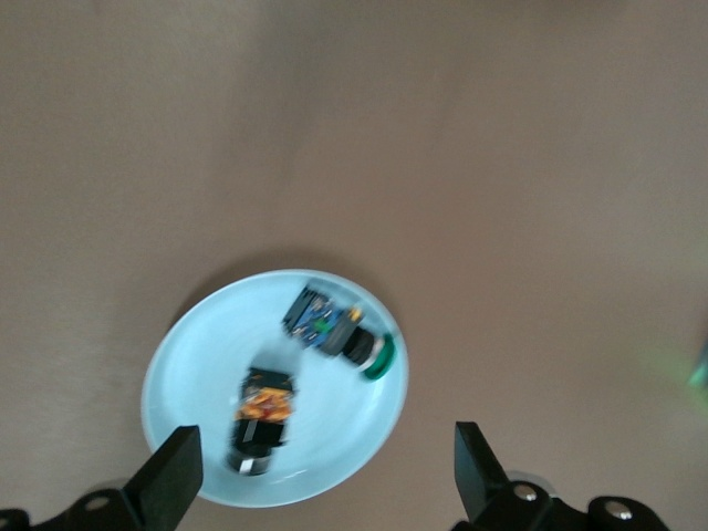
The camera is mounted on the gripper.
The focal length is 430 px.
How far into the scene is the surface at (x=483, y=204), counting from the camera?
Approximately 33.8 cm.
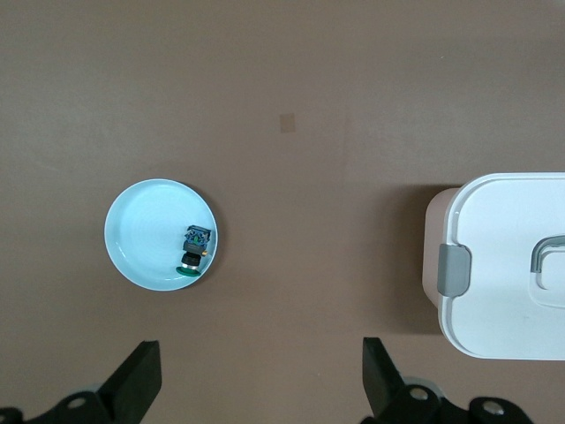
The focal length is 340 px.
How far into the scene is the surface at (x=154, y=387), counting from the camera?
Approximately 14.3 cm.
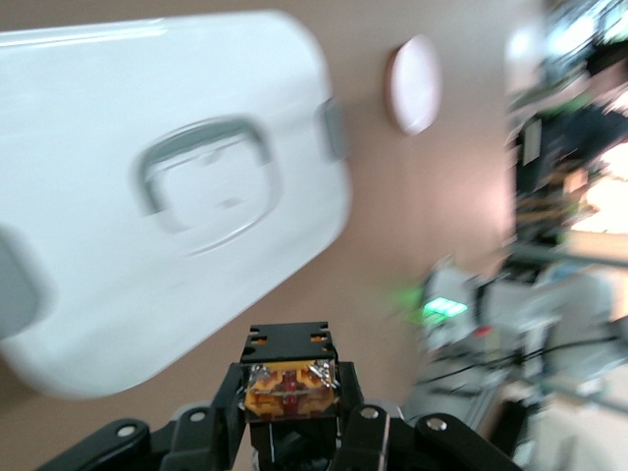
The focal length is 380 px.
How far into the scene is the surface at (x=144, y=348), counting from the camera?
Approximately 28.4 cm.
